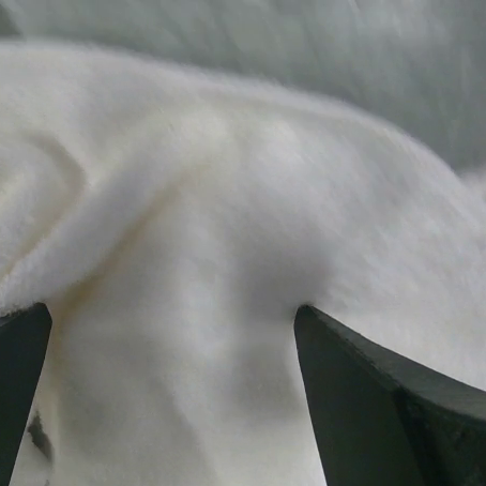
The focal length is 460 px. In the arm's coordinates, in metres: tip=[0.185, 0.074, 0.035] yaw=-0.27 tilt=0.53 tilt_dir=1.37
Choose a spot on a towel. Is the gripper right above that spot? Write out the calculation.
Towel: pixel (162, 197)
Spot straight below the gripper: (171, 304)
Error right in the picture ≈ -0.003 m
Error up in the picture ≈ 0.036 m
Picture right, in the arm's axes = (cos(yaw), sin(yaw)) = (cos(-0.27), sin(-0.27)) = (0.964, -0.267)
Picture up, in the arm's axes = (-sin(yaw), cos(yaw)) = (0.267, 0.964)
Move = error right · picture right + error up · picture up = -0.003 · (0.964, -0.267) + 0.036 · (0.267, 0.964) = (0.007, 0.036) m
New position = tip + move = (0.185, 0.074) + (0.007, 0.036) = (0.192, 0.110) m
Distance to move = √(0.007² + 0.036²) = 0.037 m
Lined up (within 0.02 m)? 0.037 ≥ 0.02, so no
